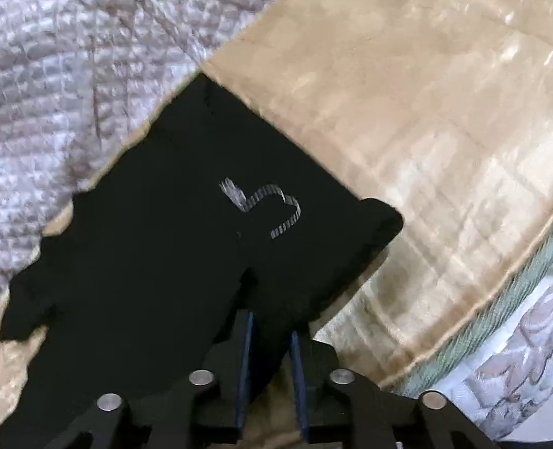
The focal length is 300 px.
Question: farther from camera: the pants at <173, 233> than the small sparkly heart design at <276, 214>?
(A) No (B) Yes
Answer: (B) Yes

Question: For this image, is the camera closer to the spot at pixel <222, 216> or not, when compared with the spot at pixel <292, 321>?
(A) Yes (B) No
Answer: (B) No

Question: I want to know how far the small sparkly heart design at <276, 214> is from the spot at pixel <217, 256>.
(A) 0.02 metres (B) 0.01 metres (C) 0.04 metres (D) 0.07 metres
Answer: (C) 0.04 metres

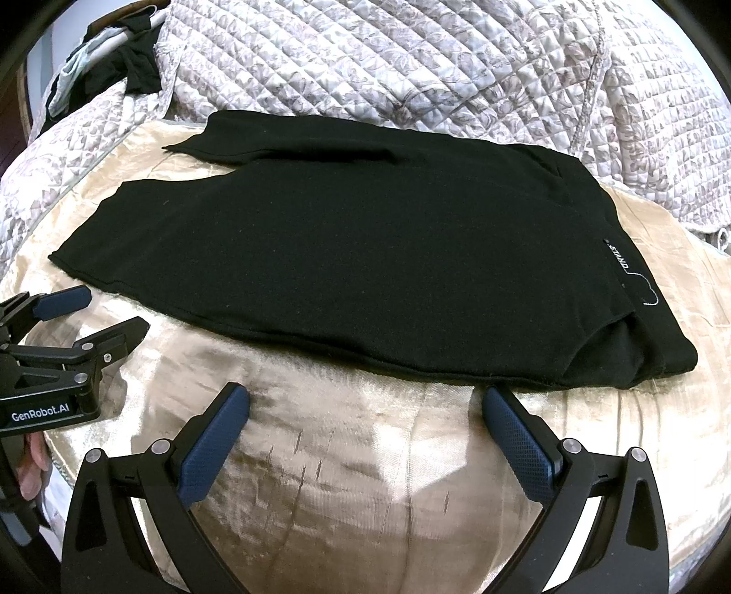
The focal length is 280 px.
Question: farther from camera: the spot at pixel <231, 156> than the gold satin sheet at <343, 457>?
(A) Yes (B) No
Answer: (A) Yes

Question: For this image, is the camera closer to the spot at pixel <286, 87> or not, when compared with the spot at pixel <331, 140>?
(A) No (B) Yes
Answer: (A) No

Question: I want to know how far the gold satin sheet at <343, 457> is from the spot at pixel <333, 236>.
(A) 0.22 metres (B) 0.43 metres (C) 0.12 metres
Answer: (C) 0.12 metres

